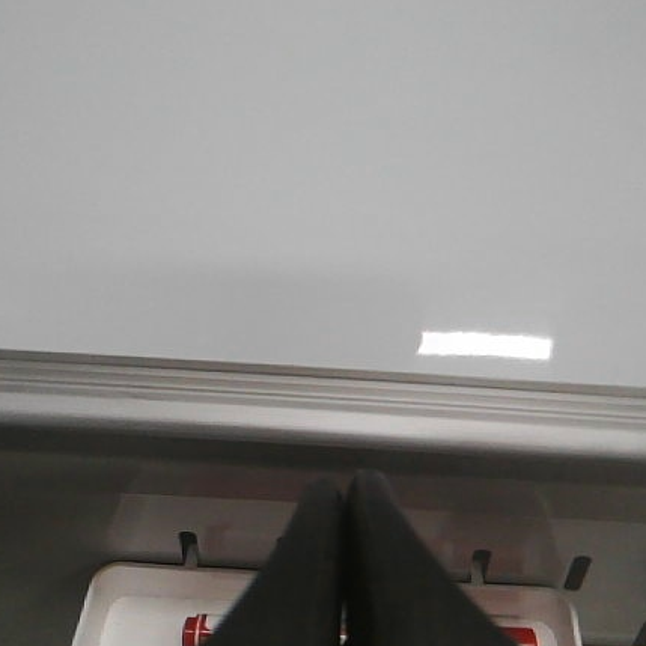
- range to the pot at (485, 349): Not in this picture
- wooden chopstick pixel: No wooden chopstick in this image
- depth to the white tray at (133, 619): 300 millimeters
